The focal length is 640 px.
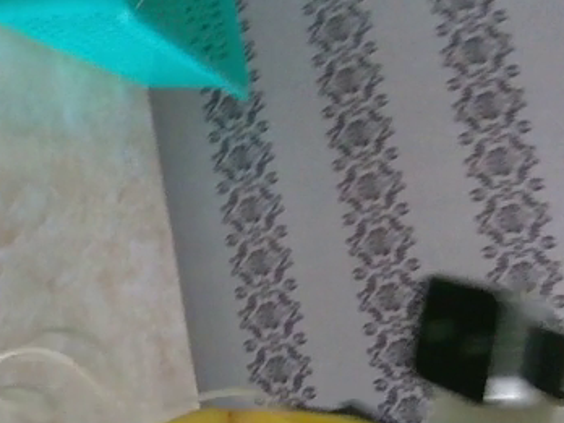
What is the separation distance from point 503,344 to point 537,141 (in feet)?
1.65

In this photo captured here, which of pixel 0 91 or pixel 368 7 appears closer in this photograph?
pixel 0 91

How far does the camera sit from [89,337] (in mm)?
437

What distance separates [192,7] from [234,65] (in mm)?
74

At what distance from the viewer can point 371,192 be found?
694mm

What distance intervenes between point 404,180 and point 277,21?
227 millimetres

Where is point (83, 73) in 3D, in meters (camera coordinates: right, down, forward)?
(-0.162, -0.112, 0.507)

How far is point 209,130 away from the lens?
0.73 meters

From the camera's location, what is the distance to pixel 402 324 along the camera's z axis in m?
0.68

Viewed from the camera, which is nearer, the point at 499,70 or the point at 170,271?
the point at 170,271

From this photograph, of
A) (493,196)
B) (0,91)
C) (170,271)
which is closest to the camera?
(0,91)

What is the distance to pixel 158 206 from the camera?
624 millimetres

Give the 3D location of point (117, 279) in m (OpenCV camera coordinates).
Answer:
(-0.132, 0.054, 0.501)

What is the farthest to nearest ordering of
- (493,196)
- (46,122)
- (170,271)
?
(493,196) → (170,271) → (46,122)

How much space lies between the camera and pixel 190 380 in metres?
0.62

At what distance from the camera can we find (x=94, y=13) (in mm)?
344

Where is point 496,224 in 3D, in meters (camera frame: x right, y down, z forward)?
(0.218, 0.013, 0.672)

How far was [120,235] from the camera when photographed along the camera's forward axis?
0.52 m

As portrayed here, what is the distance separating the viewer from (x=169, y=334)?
59.1 centimetres

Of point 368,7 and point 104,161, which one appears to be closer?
point 104,161

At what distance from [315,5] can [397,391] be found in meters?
0.43

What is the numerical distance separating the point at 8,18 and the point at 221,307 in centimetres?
42.4

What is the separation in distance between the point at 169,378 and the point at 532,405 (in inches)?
16.07
